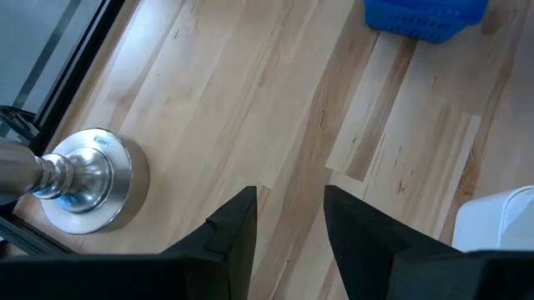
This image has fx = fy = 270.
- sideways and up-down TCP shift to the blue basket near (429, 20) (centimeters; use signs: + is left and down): [-14, -9]
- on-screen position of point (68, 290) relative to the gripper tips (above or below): below
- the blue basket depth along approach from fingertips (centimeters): 18
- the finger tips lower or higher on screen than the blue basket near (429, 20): lower
